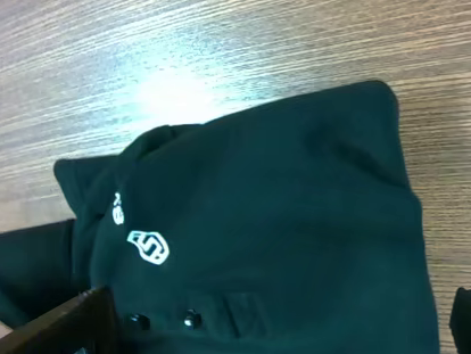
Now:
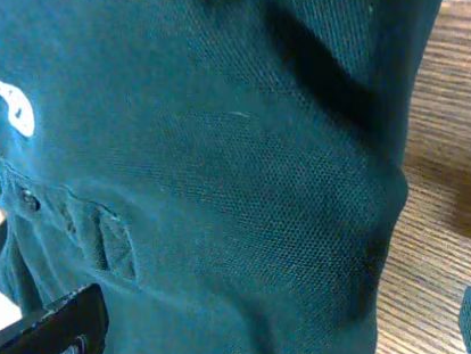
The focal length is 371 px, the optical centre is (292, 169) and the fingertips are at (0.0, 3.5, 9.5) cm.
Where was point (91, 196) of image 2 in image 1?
[219, 287]
